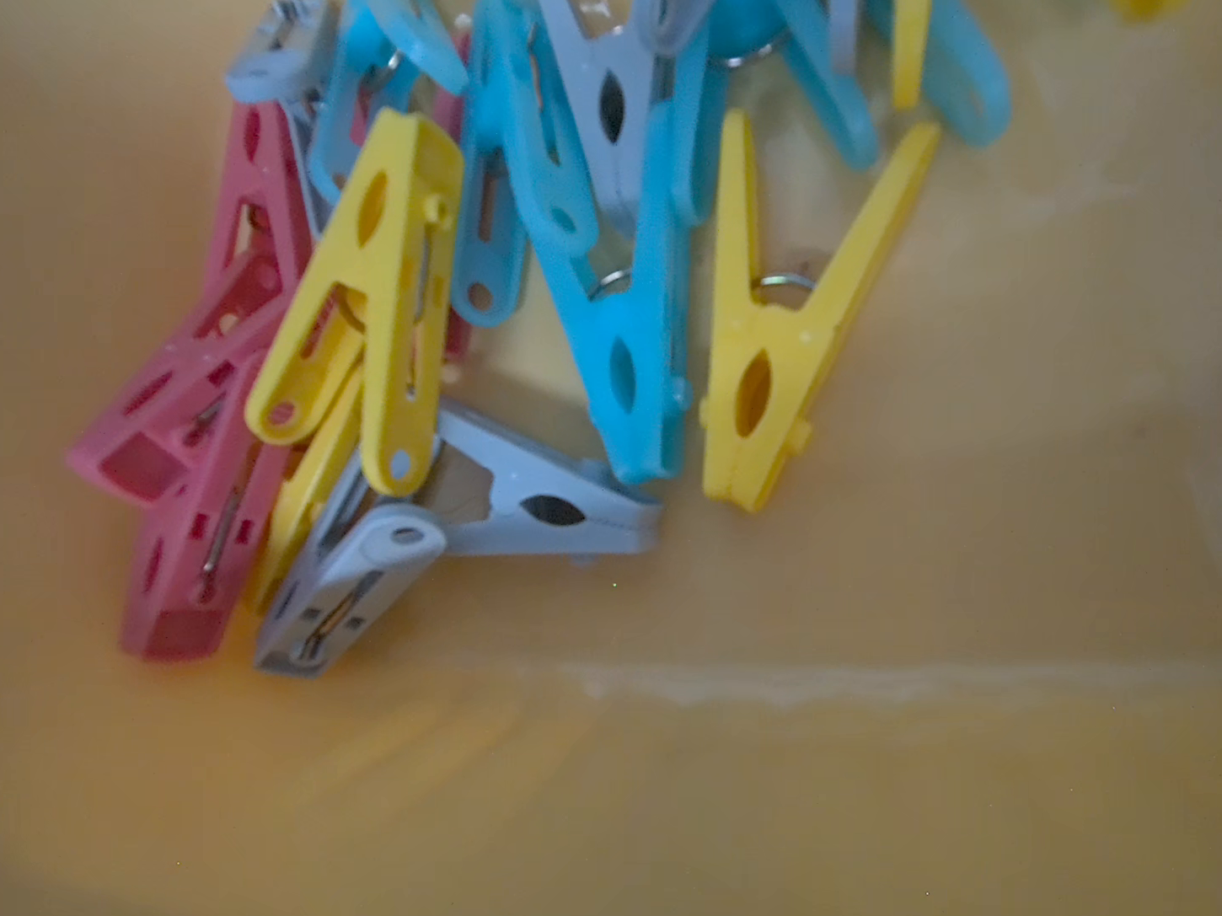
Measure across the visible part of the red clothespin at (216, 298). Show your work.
True size ≈ 7.3 cm
Opposite edges: (122, 496), (292, 142)
Size in the image = √((292 − 122)² + (496 − 142)²) = 393 px
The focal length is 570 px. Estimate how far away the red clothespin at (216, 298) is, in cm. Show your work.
Depth = focal length × true size / size in the image = 570 × 7.3 / 393 = 10.6 cm
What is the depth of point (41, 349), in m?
0.104
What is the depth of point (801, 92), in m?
0.096
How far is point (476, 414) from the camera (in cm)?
10.5
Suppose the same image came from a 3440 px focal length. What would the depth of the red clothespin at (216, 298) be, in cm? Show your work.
Depth = focal length × true size / size in the image = 3440 × 7.3 / 393 = 63.9 cm
